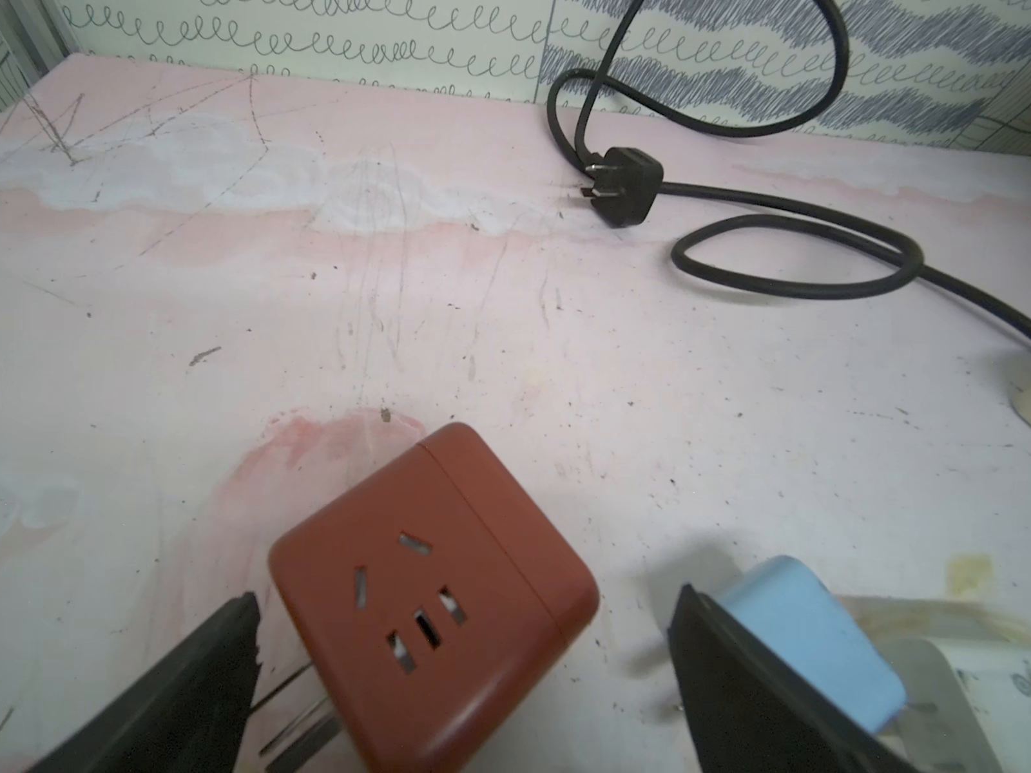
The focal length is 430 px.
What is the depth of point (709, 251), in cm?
26.5
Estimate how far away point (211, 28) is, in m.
0.343
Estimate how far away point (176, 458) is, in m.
0.160
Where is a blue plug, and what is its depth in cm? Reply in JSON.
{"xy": [807, 642], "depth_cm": 12.2}
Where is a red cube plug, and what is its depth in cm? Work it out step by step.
Position in the image: (434, 601)
Endpoints: (324, 685), (554, 528)
Span in the image = √((554 − 324)² + (685 − 528)²) = 278 px
Physical span ≈ 5.5 cm
Depth = focal length × physical span / span in the image = 430 × 5.5 / 278 = 8.5 cm
